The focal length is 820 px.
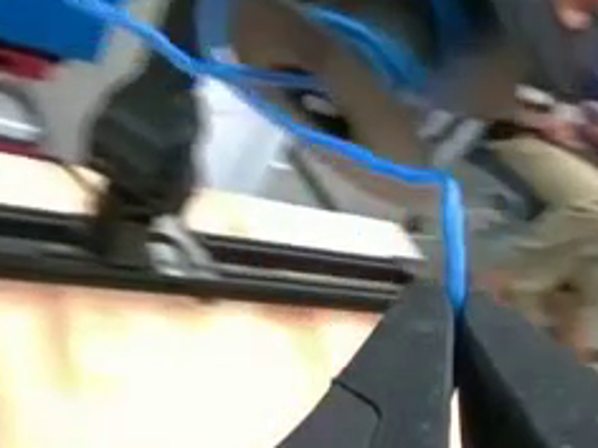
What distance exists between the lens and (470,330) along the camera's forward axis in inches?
3.51

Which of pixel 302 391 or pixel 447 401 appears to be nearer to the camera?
pixel 447 401

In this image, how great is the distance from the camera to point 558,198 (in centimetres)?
208.4

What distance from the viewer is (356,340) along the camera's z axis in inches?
30.66

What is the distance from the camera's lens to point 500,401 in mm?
78

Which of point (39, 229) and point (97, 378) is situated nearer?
point (97, 378)

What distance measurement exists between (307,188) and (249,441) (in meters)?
2.27

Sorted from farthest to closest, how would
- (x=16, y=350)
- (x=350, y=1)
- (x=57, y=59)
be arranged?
(x=57, y=59)
(x=16, y=350)
(x=350, y=1)

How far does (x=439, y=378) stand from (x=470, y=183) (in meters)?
2.41

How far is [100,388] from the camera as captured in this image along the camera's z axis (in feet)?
1.95

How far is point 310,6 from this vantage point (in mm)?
206

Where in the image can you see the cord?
(454, 246)

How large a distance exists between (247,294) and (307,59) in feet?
1.79

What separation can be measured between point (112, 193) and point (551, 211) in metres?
1.66

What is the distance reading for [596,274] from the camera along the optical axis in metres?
2.40

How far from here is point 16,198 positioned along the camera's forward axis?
29.05 inches

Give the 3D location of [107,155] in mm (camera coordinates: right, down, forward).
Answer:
(-144, -53, 637)

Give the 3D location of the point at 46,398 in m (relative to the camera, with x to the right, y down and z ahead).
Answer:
(-0.165, 0.115, 0.568)
